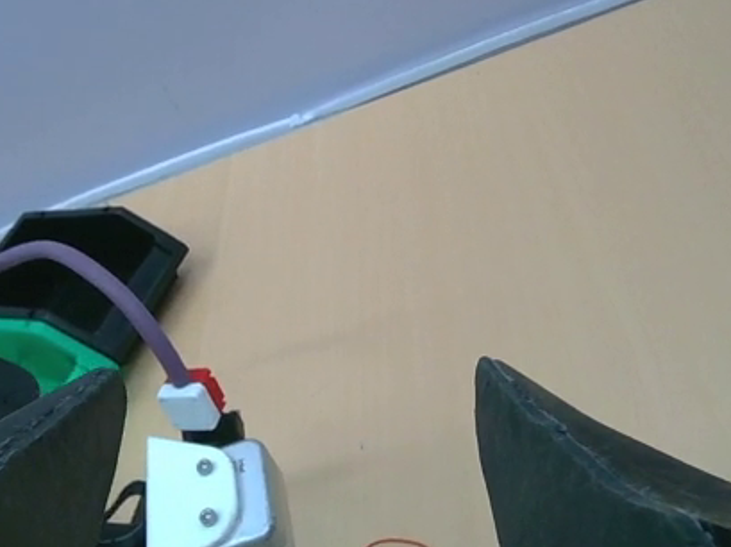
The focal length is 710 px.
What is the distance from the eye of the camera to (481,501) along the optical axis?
388 mm

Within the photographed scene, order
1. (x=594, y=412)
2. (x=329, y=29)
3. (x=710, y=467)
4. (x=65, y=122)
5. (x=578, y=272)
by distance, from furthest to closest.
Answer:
(x=65, y=122)
(x=329, y=29)
(x=578, y=272)
(x=594, y=412)
(x=710, y=467)

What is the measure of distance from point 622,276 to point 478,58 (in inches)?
12.41

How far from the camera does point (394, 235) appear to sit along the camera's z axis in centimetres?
55.4

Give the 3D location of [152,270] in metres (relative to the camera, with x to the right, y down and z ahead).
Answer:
(-0.178, -0.002, 0.580)

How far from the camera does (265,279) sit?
579mm

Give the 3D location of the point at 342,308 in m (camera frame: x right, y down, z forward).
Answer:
(-0.018, 0.026, 0.524)

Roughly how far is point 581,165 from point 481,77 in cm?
16.1

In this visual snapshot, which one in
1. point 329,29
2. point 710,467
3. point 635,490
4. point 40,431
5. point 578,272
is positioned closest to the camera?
point 635,490

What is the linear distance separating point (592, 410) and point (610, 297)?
0.078 m

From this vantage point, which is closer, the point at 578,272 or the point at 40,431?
the point at 40,431

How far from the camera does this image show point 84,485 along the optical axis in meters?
0.120

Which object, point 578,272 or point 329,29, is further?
point 329,29

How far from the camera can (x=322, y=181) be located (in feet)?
2.084

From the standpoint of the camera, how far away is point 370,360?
1.581 ft

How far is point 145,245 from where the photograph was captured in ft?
1.956

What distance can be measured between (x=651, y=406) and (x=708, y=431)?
30 mm

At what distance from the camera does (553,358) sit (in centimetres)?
43.0

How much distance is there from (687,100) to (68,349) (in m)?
0.493

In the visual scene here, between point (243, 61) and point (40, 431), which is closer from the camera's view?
point (40, 431)

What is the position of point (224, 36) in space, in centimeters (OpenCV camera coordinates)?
(-13.6, -22.8, 67.6)

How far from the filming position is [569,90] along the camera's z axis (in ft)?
1.916

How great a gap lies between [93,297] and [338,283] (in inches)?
10.20
